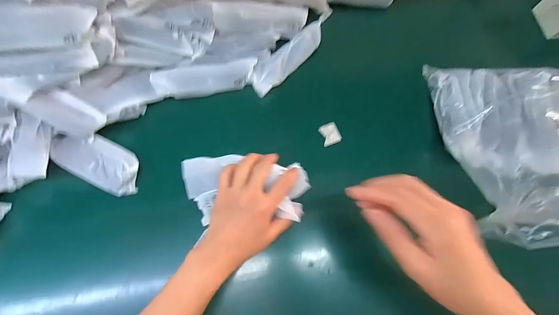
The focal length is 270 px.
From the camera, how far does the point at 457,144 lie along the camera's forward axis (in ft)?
1.21

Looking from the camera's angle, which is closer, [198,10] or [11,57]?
[11,57]

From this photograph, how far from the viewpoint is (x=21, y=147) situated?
1.093ft

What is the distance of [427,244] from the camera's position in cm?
21.3

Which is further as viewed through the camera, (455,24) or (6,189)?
(455,24)

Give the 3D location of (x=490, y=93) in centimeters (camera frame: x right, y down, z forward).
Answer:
(29.8, -9.0, 38.7)

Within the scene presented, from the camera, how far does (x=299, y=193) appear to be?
1.186 ft

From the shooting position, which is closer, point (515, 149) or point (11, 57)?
point (11, 57)

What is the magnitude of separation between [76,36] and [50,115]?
10.8cm

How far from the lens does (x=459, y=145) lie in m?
0.37

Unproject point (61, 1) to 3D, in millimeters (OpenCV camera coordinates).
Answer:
(-245, -175, 309)

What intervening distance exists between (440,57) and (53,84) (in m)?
0.71

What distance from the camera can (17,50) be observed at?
0.30m

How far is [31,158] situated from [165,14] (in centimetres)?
24.8

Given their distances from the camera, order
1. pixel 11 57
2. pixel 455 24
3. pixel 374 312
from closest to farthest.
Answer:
pixel 11 57
pixel 374 312
pixel 455 24

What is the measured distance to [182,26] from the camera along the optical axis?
1.237ft

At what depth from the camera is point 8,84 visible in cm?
31.3

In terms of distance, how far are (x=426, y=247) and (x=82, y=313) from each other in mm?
390

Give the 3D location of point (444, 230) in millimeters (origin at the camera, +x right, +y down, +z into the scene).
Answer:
(125, 55, 209)

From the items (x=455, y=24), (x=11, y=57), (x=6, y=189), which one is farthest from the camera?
(x=455, y=24)

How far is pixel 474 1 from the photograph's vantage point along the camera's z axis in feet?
1.78

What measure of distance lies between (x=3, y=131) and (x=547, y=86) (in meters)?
0.68

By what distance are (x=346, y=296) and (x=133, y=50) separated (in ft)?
1.58
